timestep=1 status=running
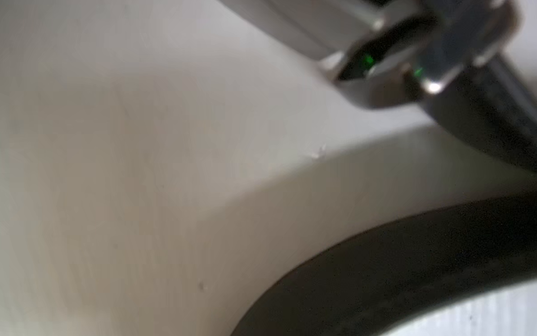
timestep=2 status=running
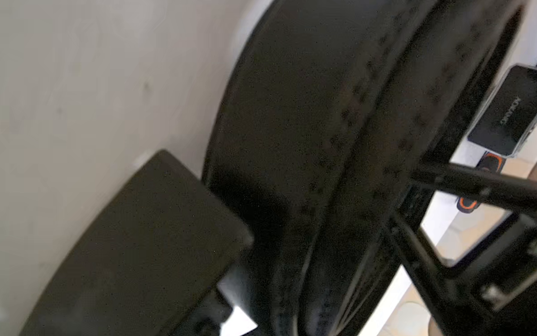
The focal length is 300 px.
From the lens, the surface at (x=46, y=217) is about 6.1 cm away.
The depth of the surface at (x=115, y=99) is 6.2 cm.
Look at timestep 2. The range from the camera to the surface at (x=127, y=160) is 7.0 cm.
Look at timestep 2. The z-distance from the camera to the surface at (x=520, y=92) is 29.3 cm.
